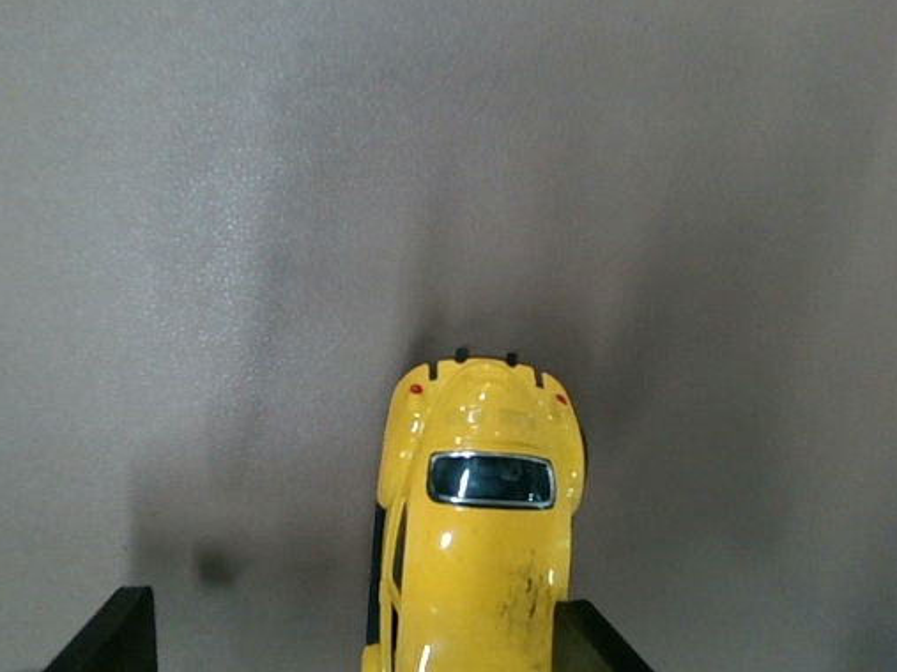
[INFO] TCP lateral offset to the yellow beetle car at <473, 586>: 25 mm to the right
